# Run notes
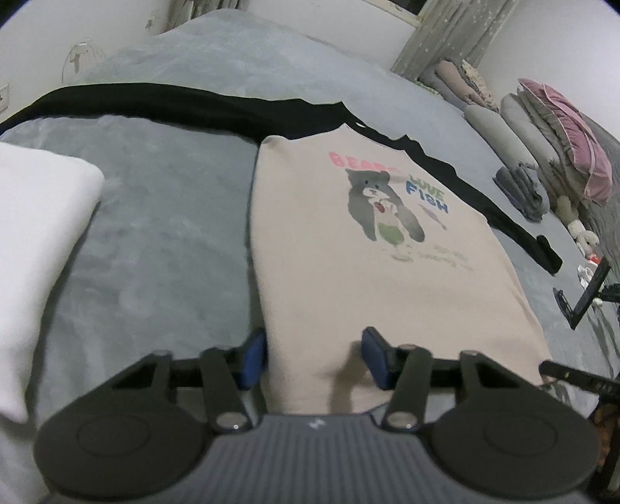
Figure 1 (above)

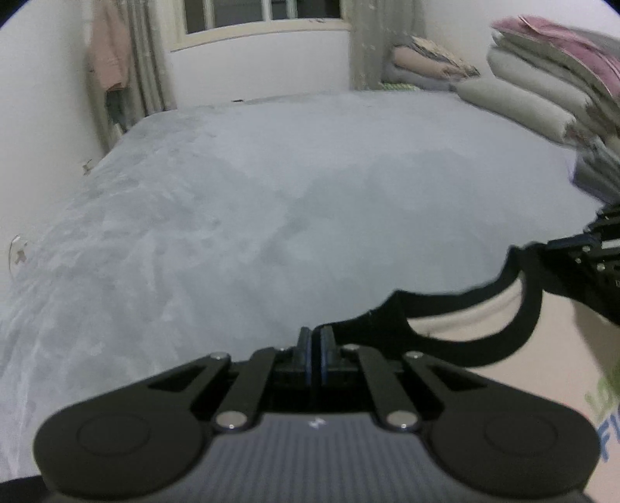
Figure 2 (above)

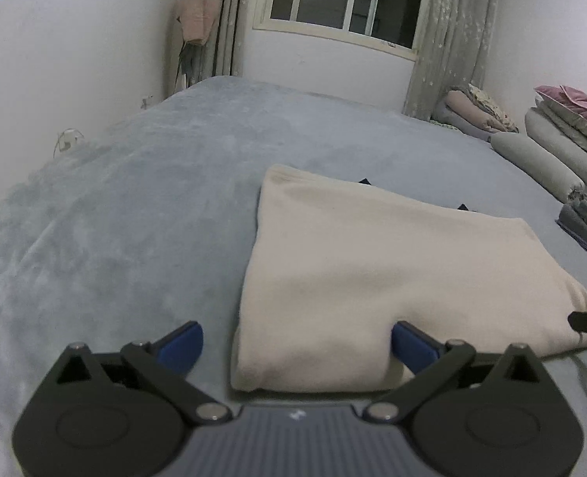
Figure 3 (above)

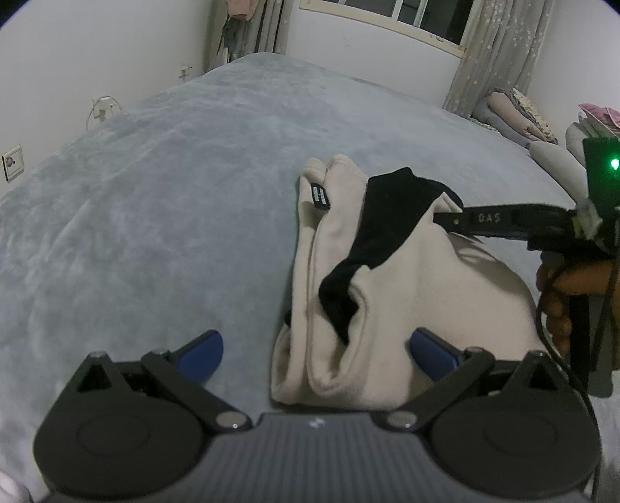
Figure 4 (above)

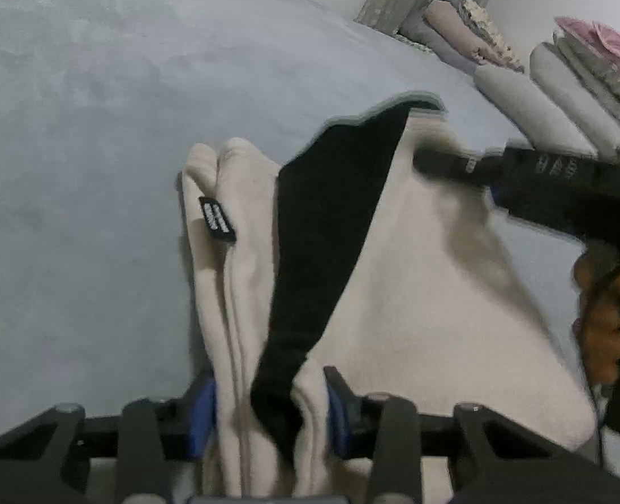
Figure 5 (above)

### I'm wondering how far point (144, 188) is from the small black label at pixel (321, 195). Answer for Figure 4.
About 0.151 meters

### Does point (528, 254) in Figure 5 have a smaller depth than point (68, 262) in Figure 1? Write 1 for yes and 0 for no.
0

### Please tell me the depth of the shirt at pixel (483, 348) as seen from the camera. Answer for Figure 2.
About 0.155 meters

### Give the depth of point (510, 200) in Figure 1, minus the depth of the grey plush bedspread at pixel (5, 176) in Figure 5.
0.526 meters

